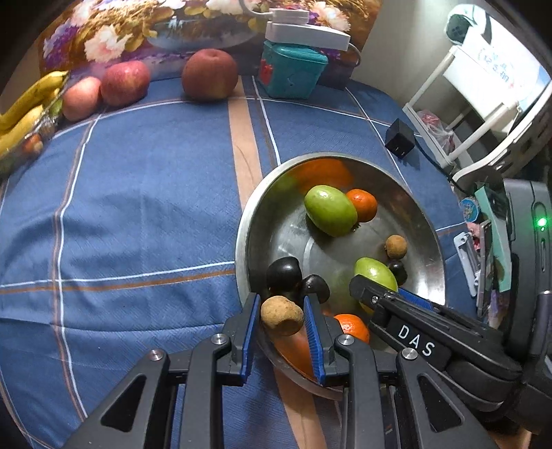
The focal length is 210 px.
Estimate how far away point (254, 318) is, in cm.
9.7
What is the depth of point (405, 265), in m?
0.213
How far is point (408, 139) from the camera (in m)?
0.253
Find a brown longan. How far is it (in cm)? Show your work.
Pixel: (281, 314)
Edge pixels: (271, 332), (291, 301)
Size in the image = sqrt((291 - 271)^2 + (332 - 301)^2) = 37 px
True size ≈ 2.0 cm
Distance = focal length * true size / size in the image = 210 * 2.0 / 37 = 11.4 cm
